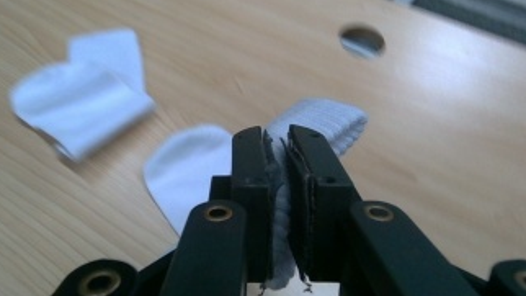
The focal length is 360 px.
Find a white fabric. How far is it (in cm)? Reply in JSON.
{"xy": [80, 98], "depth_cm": 32.3}
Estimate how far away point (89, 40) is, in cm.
36.8
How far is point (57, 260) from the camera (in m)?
0.258
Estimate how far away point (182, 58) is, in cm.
36.5
